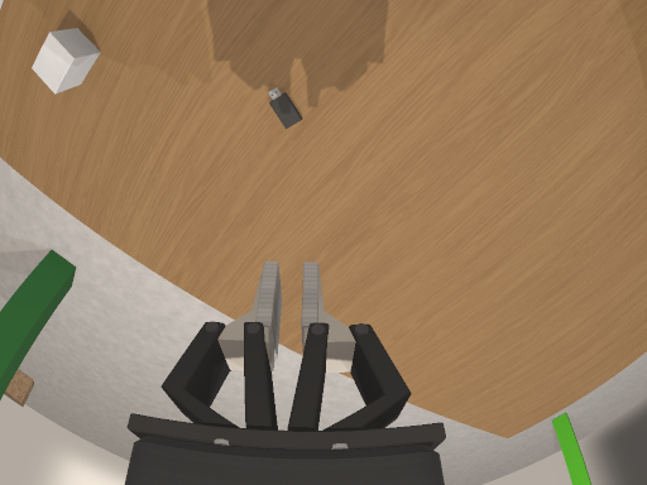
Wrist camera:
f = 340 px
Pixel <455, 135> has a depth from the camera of 23.6 centimeters.
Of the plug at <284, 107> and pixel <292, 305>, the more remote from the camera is pixel <292, 305>.
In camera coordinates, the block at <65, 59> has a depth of 16.5 centimeters.
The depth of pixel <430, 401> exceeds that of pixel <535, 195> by 20.7 centimeters.
